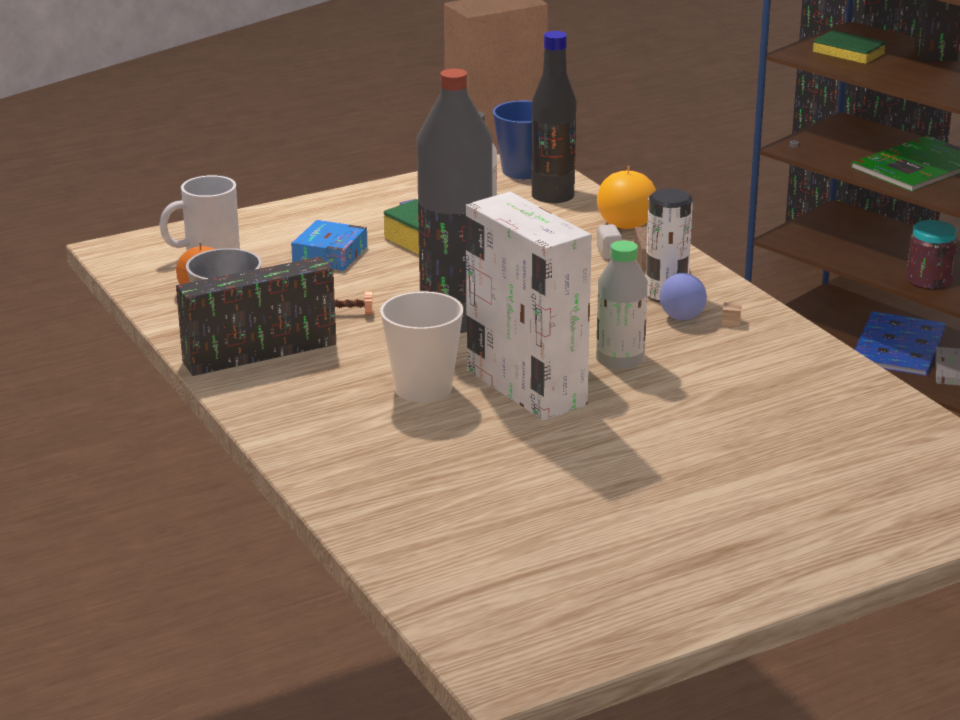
Tip to tip, the box at 256,315 measures about 0.18 metres.
The range from the camera to the bottle at 450,185 is 2.22 metres.
Edge to edge, the box at 256,315 spans 0.11 metres.
